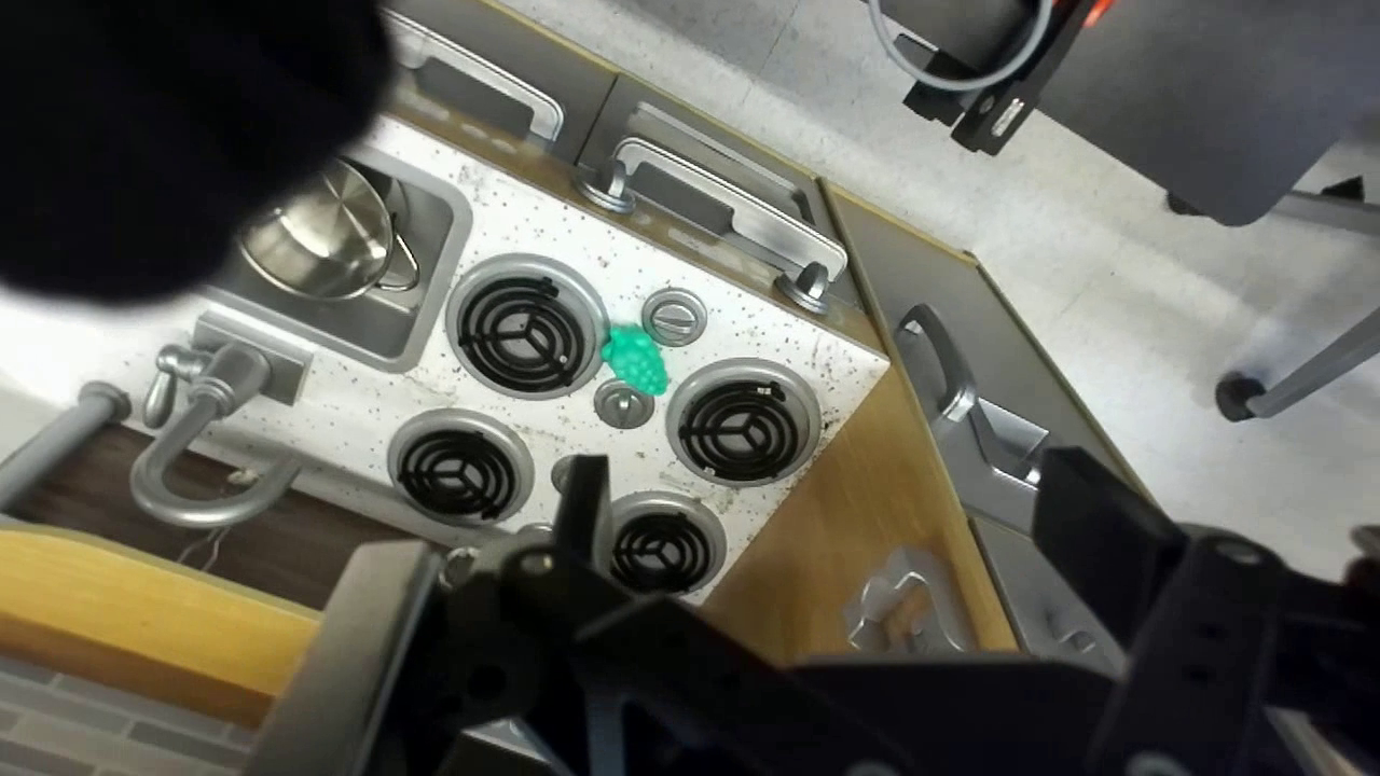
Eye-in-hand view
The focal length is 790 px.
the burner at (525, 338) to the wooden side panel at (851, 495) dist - 11.6 in
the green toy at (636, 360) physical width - 1.6 in
